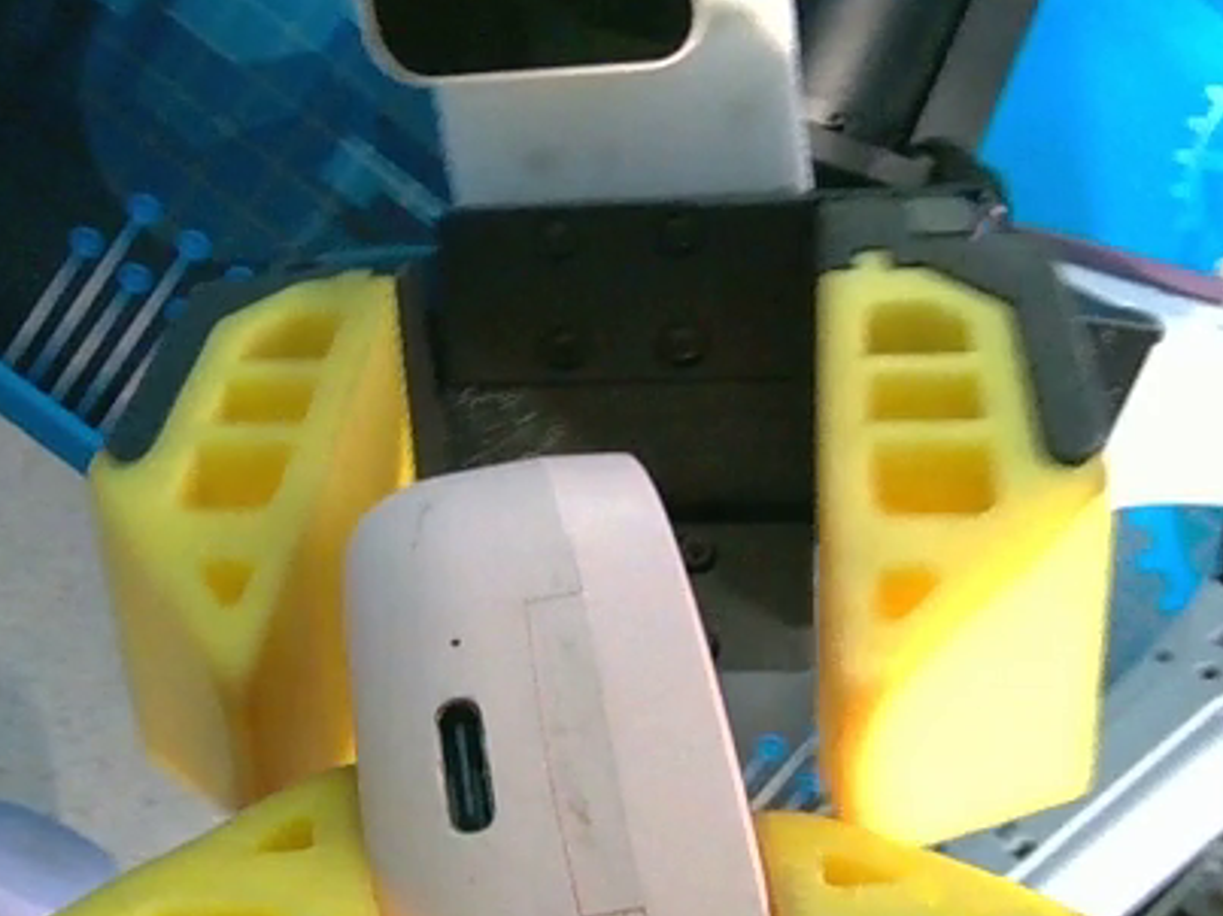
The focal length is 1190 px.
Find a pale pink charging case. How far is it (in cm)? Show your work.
Pixel: (562, 838)
Edges: (367, 844), (744, 803)
Size in the image = √((744 − 367)² + (844 − 803)²) = 379 px
Real size ≈ 2.4 cm
Distance = focal length × real size ÷ size in the image = 1190 × 2.4 ÷ 379 = 7.5 cm
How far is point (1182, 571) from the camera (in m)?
0.712
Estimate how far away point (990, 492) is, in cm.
10.6
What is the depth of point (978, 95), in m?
0.236
